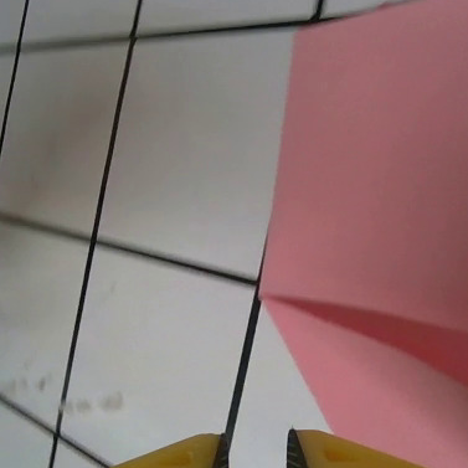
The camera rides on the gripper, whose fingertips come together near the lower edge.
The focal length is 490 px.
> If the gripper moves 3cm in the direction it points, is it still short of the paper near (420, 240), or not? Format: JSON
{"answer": true}
